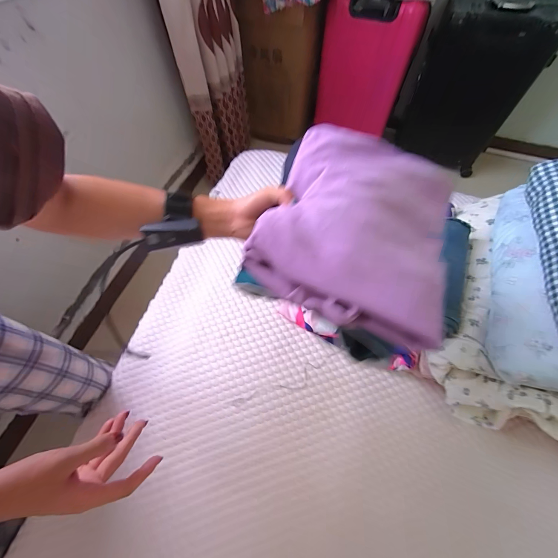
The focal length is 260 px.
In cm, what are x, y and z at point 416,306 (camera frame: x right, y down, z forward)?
(12.1, 2.4, 23.1)

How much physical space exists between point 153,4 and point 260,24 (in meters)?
0.444

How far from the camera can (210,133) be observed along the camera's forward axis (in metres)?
1.158

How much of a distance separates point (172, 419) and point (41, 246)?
79.7 centimetres

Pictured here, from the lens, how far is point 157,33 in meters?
0.849

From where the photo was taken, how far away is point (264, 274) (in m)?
0.270

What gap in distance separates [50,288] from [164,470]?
0.786 m

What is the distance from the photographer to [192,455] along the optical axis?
52.7 centimetres

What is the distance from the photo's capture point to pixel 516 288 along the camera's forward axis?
0.447 meters

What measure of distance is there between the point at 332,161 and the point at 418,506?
62.1cm

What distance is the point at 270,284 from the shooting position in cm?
27.0

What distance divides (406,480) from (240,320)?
1.523 feet

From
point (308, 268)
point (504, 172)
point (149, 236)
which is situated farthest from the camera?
point (504, 172)

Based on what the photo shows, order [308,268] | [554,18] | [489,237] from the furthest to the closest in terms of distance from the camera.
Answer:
[554,18], [489,237], [308,268]

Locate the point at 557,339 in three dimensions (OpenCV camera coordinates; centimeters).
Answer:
(40.3, 8.7, 38.1)

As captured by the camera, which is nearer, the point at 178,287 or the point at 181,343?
the point at 181,343

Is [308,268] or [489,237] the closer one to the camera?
[308,268]

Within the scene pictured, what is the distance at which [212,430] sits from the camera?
0.547 m

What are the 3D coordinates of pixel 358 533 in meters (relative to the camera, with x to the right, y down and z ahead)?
(0.141, 0.454, 0.470)

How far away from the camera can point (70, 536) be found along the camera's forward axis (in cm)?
47.9

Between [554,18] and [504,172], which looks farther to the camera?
[504,172]

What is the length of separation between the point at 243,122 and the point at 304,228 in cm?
129.8

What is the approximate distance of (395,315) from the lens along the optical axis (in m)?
0.225
